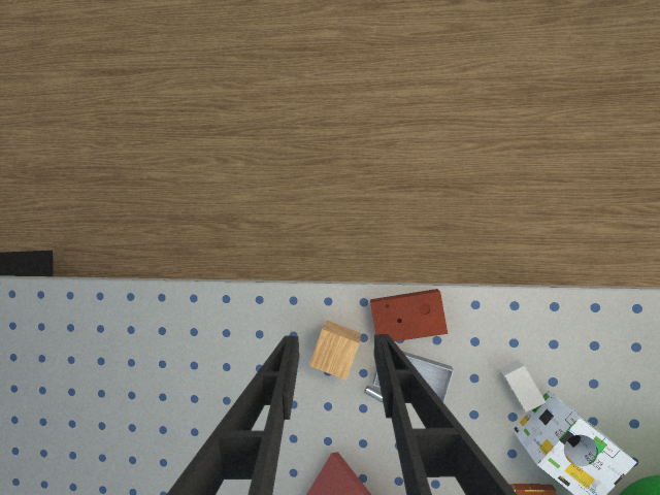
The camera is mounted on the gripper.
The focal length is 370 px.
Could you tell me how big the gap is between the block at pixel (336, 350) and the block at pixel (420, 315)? ~2.0 centimetres
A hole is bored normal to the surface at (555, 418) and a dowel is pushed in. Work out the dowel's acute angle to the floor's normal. ~90°
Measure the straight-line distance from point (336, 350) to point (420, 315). ~11.3 centimetres
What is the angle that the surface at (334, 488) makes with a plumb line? ~52°
